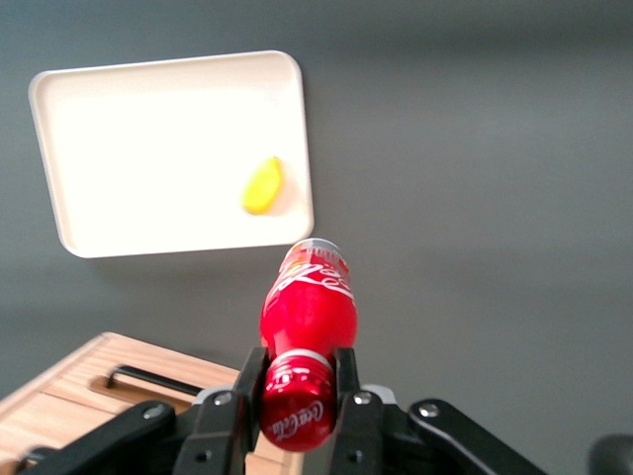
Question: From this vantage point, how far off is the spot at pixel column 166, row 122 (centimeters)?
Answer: About 53.7 centimeters.

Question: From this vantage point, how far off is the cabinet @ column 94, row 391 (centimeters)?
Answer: About 47.5 centimeters.

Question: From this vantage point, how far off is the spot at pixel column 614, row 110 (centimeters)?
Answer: About 52.2 centimeters.

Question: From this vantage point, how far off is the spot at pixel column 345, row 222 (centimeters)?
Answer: About 55.9 centimeters.

